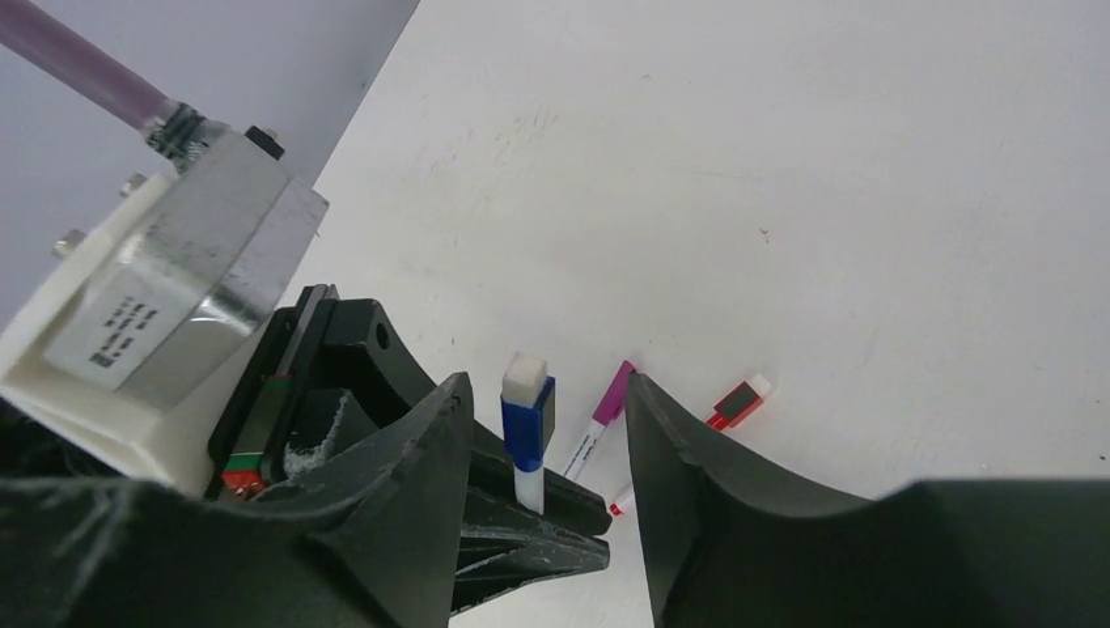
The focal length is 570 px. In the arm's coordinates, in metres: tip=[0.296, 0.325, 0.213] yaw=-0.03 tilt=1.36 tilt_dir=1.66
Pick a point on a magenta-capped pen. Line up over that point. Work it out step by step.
Magenta-capped pen: pixel (610, 406)
Where the gripper would land: (726, 491)
Gap right in the picture: about -0.063 m
Gap up in the picture: about 0.055 m
Picture right, in the arm's axes = (cos(yaw), sin(yaw)) = (cos(-0.03), sin(-0.03)) = (1.000, -0.030)
Picture up, in the arm's axes = (-sin(yaw), cos(yaw)) = (0.030, 1.000)
Move = gap right * picture right + gap up * picture up = -0.063 * (1.000, -0.030) + 0.055 * (0.030, 1.000) = (-0.061, 0.057) m
Goal = tip + move = (0.296, 0.325) + (-0.061, 0.057) = (0.235, 0.382) m
Length of the move = sqrt((-0.061)^2 + 0.057^2) = 0.083 m
Lined up before the move (within 0.02 m)? 0.083 >= 0.02, so no
